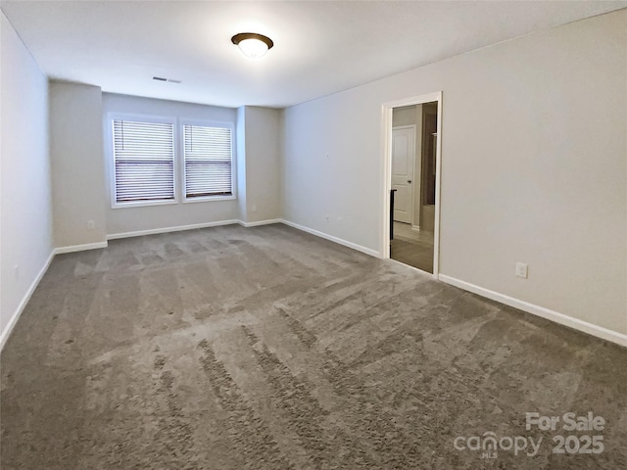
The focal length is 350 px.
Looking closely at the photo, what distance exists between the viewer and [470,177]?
11.9 ft

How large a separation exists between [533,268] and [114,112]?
6.41 meters

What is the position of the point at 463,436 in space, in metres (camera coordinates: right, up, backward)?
(0.74, -0.99, -1.75)

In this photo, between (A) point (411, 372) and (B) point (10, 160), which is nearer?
(A) point (411, 372)

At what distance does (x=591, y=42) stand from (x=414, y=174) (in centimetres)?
487

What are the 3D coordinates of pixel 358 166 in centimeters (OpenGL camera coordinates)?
(66, 101, -525)

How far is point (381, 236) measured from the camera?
4957mm

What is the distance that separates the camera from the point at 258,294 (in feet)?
12.0

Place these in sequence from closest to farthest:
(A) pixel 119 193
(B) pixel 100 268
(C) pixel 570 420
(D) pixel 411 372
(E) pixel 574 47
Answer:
(C) pixel 570 420 → (D) pixel 411 372 → (E) pixel 574 47 → (B) pixel 100 268 → (A) pixel 119 193

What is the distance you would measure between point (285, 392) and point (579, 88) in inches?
122

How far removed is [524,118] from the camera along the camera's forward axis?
312 centimetres

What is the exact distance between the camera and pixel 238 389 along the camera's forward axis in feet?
6.95

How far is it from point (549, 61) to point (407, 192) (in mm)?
4961

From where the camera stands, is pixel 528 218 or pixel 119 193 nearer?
pixel 528 218

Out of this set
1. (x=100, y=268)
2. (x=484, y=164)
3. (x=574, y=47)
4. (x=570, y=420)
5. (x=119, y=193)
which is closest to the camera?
(x=570, y=420)

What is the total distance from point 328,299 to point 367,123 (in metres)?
2.71

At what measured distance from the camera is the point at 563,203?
2.92 m

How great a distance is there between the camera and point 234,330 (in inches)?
113

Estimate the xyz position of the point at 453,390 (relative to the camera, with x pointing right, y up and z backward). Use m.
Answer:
(0.83, -0.92, -2.10)

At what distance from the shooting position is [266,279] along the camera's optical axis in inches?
162

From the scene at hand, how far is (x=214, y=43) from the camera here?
3330 mm

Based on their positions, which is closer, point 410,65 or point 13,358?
point 13,358

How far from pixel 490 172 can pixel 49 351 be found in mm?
3991
